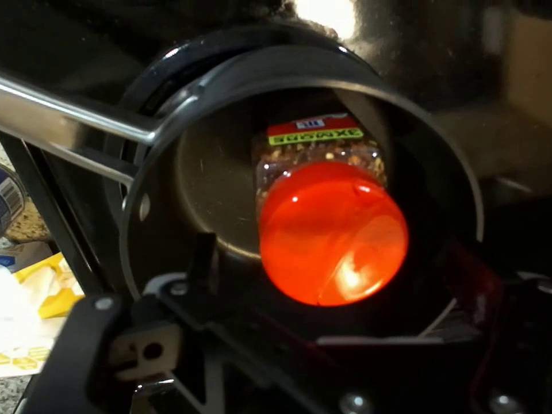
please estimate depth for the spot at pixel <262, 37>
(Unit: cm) 26.8 cm
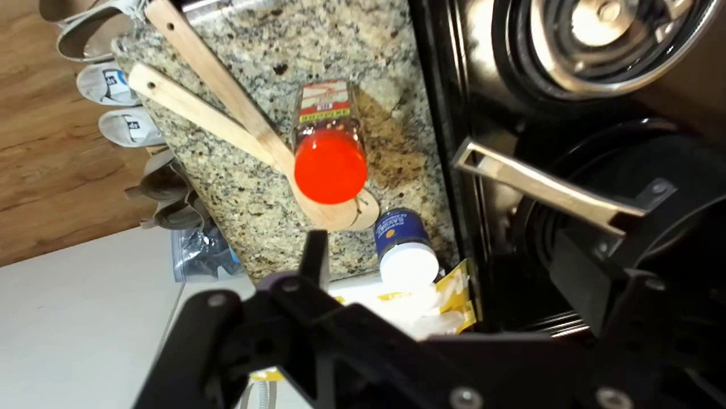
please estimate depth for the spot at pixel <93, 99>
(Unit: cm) 77.3 cm
